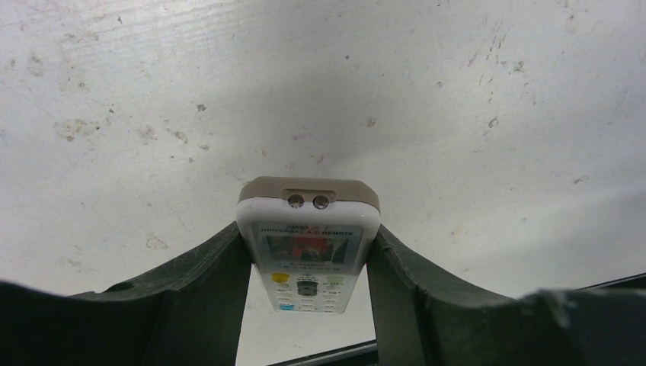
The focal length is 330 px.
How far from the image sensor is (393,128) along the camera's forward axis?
19.6 cm

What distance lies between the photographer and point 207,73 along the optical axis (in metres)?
0.17

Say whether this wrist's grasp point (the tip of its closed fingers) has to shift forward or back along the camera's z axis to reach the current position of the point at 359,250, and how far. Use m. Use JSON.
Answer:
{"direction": "back", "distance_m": 0.027}

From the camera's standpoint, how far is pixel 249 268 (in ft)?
0.44

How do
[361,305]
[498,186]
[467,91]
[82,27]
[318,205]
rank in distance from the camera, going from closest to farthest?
[318,205], [82,27], [467,91], [498,186], [361,305]

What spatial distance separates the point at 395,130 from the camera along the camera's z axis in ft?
0.65

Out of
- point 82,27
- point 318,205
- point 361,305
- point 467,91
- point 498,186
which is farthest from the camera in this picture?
point 361,305

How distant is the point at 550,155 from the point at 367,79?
140 mm

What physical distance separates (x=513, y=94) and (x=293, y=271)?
0.542 ft

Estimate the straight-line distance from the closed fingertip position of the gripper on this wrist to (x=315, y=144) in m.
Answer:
0.06

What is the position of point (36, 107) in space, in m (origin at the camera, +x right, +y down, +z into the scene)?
(-0.143, -0.040, 0.164)

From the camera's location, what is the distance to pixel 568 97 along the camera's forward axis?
0.20 metres

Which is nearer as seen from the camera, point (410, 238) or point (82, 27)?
point (82, 27)

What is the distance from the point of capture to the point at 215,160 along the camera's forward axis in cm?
19.0

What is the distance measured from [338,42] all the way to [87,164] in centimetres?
15.2

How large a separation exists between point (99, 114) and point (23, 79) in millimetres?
34

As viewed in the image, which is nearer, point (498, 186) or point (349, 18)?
point (349, 18)

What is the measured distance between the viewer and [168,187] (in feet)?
0.64

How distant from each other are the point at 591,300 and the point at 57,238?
0.25 meters

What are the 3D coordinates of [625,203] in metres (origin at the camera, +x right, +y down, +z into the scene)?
(0.233, 0.013, 0.250)

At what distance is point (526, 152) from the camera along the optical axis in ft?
0.71

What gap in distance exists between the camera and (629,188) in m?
0.24

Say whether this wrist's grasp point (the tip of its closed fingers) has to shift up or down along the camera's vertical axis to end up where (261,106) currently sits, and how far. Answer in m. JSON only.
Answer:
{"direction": "up", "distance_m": 0.061}

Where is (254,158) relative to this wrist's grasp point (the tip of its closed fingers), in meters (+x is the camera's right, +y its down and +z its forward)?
(-0.034, -0.033, 0.043)

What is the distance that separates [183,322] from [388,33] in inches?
6.33

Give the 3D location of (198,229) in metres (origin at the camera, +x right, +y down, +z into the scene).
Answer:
(-0.078, 0.027, 0.210)

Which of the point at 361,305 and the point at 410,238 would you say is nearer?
the point at 410,238
